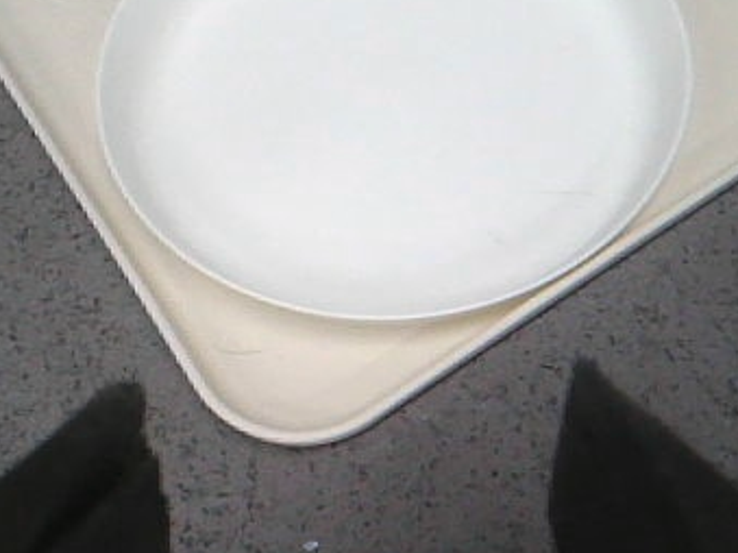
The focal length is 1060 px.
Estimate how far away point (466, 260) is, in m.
0.31
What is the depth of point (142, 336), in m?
0.31
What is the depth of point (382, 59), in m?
0.36
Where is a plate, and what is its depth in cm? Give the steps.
Position in the image: (397, 77)
Endpoints: (99, 87), (689, 87)
Span in pixels = 689 - 99 = 590 px
Physical span ≈ 18.3 cm
Depth = focal length · physical span / span in pixels = 1060 · 18.3 / 590 = 32.9 cm
